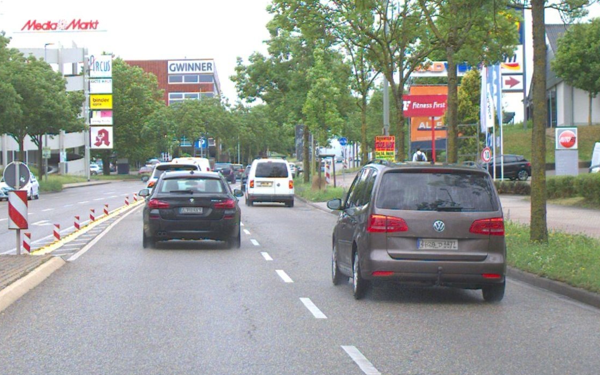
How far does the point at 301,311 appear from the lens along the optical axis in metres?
19.7

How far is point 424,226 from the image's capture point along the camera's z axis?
20.3m

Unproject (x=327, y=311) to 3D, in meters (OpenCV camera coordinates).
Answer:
(0.30, 1.34, 20.15)

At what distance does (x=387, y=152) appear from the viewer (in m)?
59.7

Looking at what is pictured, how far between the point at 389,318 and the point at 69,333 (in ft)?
12.1

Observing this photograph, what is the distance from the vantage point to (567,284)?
2374cm

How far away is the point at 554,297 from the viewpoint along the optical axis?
23.2 metres

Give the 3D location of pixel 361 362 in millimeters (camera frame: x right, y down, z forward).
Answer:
(489, 1382, 14725)

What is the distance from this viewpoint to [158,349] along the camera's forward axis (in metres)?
15.5

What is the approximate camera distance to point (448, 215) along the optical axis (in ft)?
66.6

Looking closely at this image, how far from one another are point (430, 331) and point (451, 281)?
2663mm

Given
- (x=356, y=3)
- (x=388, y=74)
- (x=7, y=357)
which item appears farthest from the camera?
(x=388, y=74)

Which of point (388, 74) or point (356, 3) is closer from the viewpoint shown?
point (356, 3)

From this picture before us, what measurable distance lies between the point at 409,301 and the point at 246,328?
14.2 feet

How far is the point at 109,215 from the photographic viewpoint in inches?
1888

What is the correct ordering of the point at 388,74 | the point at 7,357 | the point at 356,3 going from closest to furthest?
the point at 7,357 < the point at 356,3 < the point at 388,74

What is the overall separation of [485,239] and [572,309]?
1.59 meters

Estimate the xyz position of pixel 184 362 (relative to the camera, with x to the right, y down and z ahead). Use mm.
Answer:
(-898, 1357, 14424)

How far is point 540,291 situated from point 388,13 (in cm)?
2488

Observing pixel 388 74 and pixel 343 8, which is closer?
pixel 343 8

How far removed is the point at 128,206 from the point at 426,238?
34.4 m

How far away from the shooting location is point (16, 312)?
61.5 ft
